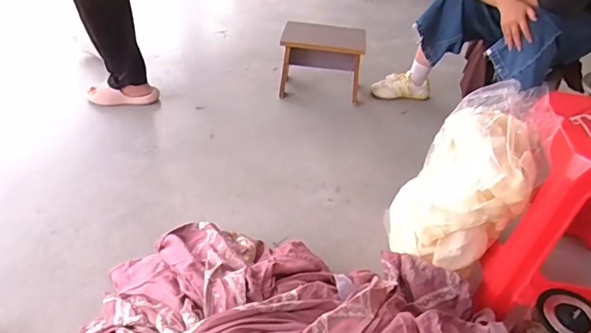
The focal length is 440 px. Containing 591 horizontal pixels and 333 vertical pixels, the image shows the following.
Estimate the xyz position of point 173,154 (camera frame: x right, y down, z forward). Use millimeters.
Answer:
(-369, -36, 1345)

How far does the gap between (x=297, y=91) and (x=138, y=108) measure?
1.886 feet

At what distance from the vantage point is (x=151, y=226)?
1.134 meters

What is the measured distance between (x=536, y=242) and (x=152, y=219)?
0.878 meters

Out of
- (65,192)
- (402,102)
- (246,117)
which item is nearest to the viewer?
(65,192)

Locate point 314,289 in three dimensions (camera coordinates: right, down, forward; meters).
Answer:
(0.032, 0.203, 0.730)

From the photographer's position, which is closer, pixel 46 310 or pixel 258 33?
pixel 46 310

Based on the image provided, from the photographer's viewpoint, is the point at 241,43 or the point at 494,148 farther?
the point at 241,43

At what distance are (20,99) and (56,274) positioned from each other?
841 mm

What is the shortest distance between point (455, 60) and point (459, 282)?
1.157 metres

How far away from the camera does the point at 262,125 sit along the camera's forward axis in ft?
4.830

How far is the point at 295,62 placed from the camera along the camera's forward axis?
1.603 m

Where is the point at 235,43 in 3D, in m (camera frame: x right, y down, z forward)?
(-0.271, -0.553, 1.993)

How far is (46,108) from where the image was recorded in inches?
59.22

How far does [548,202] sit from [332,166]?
0.640m

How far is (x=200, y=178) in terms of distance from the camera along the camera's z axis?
1.253m

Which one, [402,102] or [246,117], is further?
[402,102]

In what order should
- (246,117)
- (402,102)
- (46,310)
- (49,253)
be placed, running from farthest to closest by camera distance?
(402,102) > (246,117) > (49,253) > (46,310)

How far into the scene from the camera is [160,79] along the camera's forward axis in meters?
1.741

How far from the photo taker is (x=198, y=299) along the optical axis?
699 millimetres

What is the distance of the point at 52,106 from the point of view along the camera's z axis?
1512 mm

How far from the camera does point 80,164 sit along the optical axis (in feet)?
4.192

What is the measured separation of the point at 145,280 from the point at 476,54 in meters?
1.373
